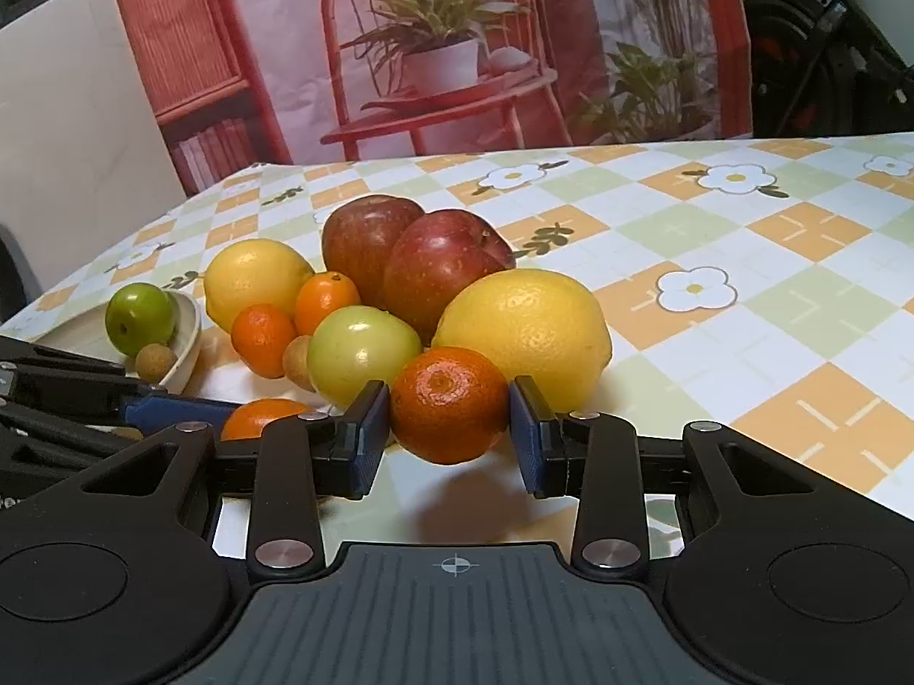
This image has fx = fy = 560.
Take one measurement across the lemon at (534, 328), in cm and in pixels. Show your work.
Actual size ≈ 5.7 cm
Endpoints: (463, 291), (605, 366)
Apparent size = √((605 - 463)² + (366 - 291)²) = 161 px
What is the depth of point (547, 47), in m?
1.001
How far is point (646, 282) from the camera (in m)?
0.264
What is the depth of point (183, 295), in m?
0.324
